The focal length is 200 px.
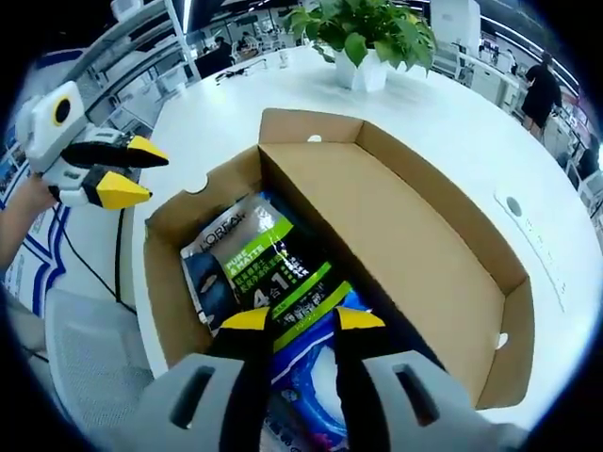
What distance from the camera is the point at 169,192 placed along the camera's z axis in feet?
1.068

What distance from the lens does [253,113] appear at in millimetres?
432

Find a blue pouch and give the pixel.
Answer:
[311, 372]

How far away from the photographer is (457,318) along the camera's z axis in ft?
0.294

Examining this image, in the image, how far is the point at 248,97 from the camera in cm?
51.6

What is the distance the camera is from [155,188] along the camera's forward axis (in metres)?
0.347

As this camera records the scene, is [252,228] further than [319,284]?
Yes

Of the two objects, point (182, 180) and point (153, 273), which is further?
point (182, 180)

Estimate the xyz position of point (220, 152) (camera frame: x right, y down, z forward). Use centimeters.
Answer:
(-16.6, -14.2, 35.9)

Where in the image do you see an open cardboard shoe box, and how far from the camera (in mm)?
(219, 186), 194 mm

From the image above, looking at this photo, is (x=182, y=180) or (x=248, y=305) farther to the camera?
(x=182, y=180)

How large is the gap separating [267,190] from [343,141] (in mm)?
127

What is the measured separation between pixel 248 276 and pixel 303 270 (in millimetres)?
50

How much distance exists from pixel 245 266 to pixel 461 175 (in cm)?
33.1

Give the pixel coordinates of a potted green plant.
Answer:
(372, 38)

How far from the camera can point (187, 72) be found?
55.28 inches

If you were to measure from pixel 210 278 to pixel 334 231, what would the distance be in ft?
0.421

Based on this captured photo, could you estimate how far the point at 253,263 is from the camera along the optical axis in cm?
16.7

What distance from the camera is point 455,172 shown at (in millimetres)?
240

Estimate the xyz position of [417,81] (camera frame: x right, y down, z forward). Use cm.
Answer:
(39.6, -48.4, 46.3)
